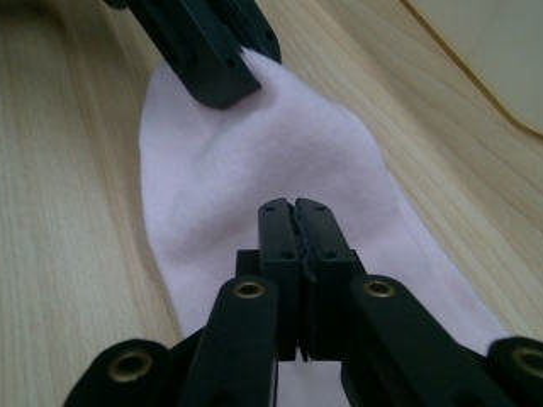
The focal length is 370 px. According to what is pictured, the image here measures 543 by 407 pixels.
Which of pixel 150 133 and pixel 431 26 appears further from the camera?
pixel 431 26

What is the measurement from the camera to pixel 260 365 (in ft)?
0.159

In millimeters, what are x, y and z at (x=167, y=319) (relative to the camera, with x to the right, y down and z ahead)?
(-31, 35, 109)

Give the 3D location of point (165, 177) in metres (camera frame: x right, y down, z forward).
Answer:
(-0.031, -0.008, 0.108)

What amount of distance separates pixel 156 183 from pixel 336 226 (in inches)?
2.25

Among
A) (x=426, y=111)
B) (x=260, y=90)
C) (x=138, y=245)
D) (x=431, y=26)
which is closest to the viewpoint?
(x=260, y=90)

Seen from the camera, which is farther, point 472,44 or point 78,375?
point 472,44

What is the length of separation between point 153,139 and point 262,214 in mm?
52

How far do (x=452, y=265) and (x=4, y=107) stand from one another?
0.623ft

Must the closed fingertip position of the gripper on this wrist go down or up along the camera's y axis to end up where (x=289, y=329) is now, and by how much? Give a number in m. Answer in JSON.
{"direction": "down", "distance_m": 0.018}

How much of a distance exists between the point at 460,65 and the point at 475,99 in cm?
2.2

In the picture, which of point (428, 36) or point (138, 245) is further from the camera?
point (428, 36)

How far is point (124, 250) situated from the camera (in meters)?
0.126

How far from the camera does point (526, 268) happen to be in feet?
0.434

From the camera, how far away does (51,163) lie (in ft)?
0.463

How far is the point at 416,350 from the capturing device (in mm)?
52

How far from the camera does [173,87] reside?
0.117 meters

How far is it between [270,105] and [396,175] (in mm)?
70

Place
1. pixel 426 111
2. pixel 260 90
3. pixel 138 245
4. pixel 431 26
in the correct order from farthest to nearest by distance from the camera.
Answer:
pixel 431 26 → pixel 426 111 → pixel 138 245 → pixel 260 90

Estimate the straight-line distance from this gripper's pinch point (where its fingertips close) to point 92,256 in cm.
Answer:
6.9

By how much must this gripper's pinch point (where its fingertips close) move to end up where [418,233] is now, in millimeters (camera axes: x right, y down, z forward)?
(47, 4, 22)

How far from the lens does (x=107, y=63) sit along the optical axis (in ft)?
0.557

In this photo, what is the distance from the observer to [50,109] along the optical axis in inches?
6.09

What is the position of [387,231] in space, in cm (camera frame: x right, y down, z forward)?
(3.5, 0.8, 11.1)

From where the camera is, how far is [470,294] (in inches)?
4.96

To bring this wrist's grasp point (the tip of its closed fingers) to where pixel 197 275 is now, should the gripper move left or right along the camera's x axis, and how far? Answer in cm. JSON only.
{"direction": "left", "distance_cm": 2.6}

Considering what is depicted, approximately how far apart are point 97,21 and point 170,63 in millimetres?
105
